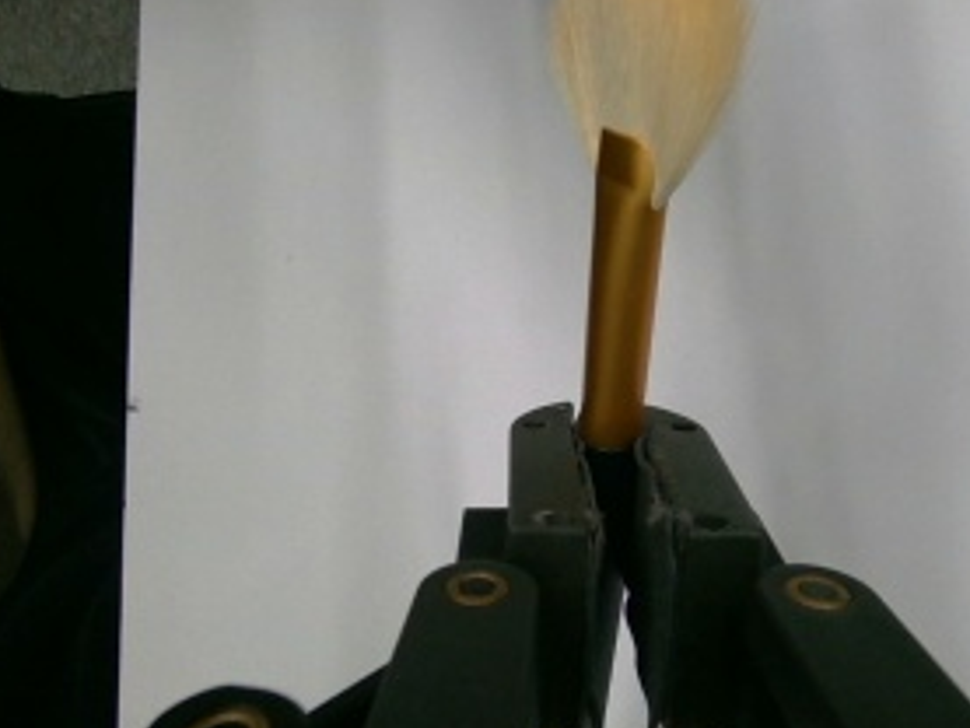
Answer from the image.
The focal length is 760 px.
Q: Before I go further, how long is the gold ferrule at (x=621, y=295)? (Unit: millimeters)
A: The span of the gold ferrule at (x=621, y=295) along its longest direction is 39 mm.
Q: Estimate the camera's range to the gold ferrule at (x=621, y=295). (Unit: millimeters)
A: The camera is separated from the gold ferrule at (x=621, y=295) by 90 mm.
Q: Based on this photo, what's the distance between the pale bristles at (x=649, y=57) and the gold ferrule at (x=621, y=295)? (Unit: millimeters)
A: From the pale bristles at (x=649, y=57) to the gold ferrule at (x=621, y=295) it is 26 mm.
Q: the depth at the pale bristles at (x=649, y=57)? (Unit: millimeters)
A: The scene depth at the pale bristles at (x=649, y=57) is 81 mm.
